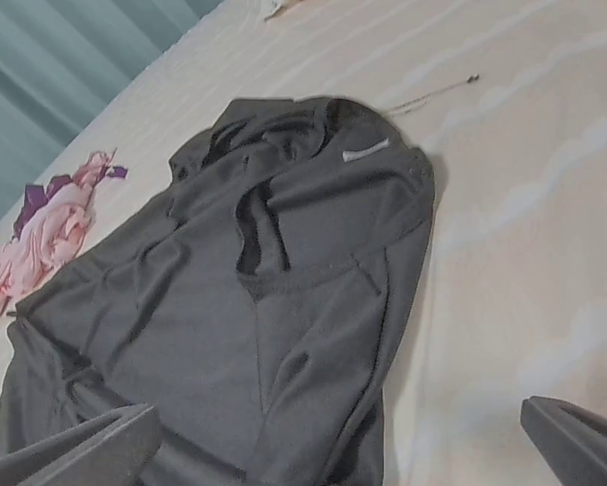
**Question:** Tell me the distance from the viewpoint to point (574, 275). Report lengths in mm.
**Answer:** 141 mm from the camera.

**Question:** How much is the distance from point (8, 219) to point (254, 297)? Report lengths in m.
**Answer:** They're about 1.660 m apart.

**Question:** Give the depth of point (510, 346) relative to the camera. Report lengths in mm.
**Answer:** 144 mm.

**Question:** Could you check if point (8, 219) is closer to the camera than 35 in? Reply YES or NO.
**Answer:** NO

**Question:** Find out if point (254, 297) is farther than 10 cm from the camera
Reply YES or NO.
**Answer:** YES

